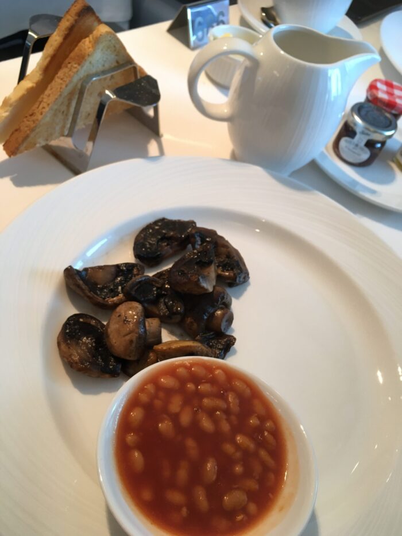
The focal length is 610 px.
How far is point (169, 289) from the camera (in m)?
0.367
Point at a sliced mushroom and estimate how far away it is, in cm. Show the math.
Location: (102, 282)
Edge pixels: (68, 285), (143, 273)
Apparent size = sqrt((143 - 68)**2 + (285 - 273)**2) = 76 px
Real size ~ 4.5 cm
Depth = focal length * real size / apparent size = 610 * 4.5 / 76 = 36.1 cm
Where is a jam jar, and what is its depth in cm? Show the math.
Location: (364, 134)
Edge pixels: (343, 161), (382, 110)
Apparent size = sqrt((382 - 343)**2 + (161 - 110)**2) = 64 px
Real size ~ 4.8 cm
Depth = focal length * real size / apparent size = 610 * 4.8 / 64 = 45.8 cm
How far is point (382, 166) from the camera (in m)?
0.481
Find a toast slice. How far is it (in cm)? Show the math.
Location: (68, 89)
Edge pixels: (11, 155), (120, 41)
Apparent size = sqrt((120 - 11)**2 + (155 - 41)**2) = 158 px
Real size ~ 10.8 cm
Depth = focal length * real size / apparent size = 610 * 10.8 / 158 = 41.7 cm
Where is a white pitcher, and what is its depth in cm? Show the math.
Location: (283, 93)
Edge pixels: (209, 117), (376, 51)
Apparent size = sqrt((376 - 209)**2 + (117 - 51)**2) = 180 px
Real size ~ 12.0 cm
Depth = focal length * real size / apparent size = 610 * 12.0 / 180 = 40.7 cm
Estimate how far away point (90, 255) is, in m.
0.383
